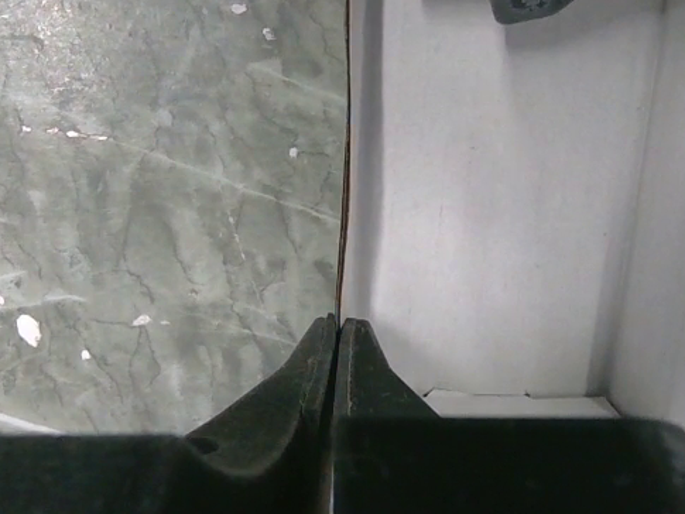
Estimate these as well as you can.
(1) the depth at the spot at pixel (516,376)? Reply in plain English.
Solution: From the viewpoint of this photo, the spot at pixel (516,376) is 16.7 cm away.
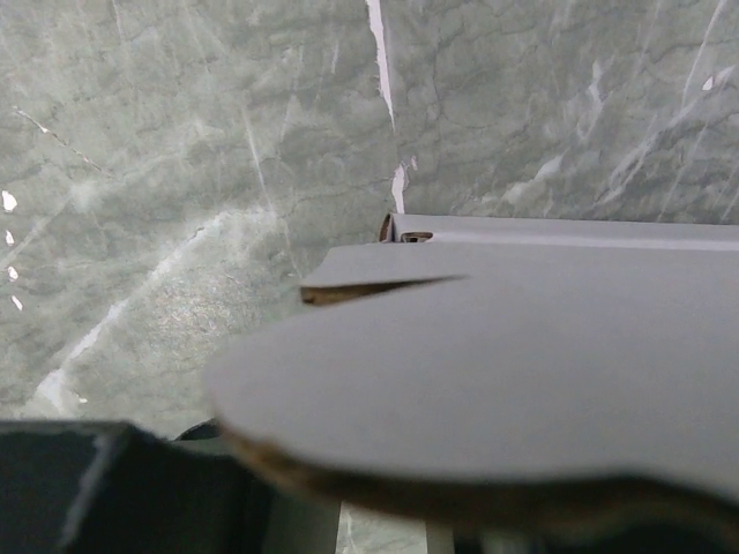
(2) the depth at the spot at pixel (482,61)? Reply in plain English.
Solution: From the viewpoint of this photo, the spot at pixel (482,61) is 12.2 cm away.
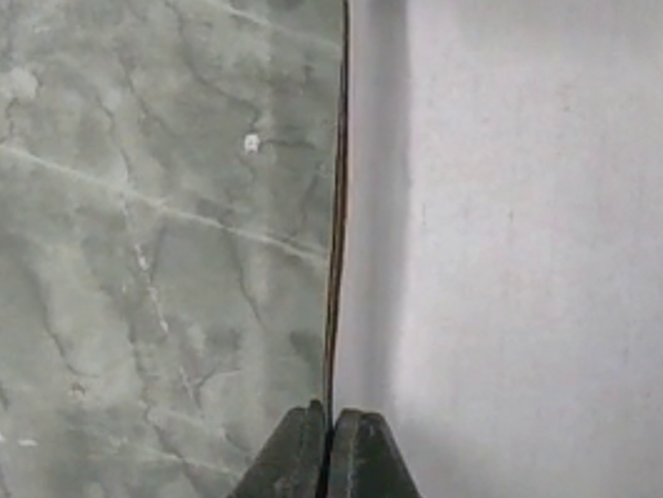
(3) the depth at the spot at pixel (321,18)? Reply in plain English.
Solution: From the viewpoint of this photo, the spot at pixel (321,18) is 15.3 cm away.
